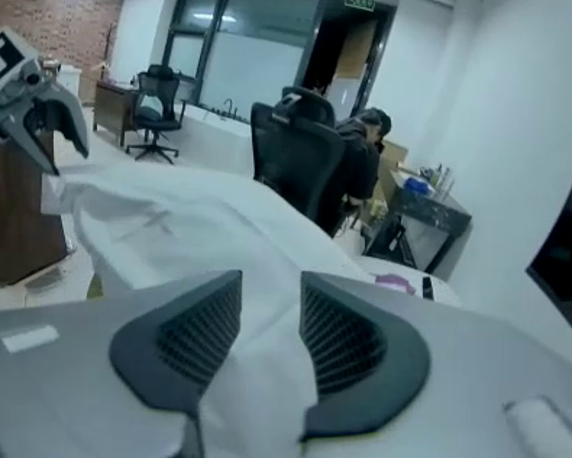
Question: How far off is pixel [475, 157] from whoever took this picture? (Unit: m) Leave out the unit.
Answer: 1.16

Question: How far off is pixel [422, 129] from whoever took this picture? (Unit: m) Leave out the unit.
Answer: 1.84

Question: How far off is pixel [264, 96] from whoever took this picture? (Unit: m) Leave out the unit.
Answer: 2.63

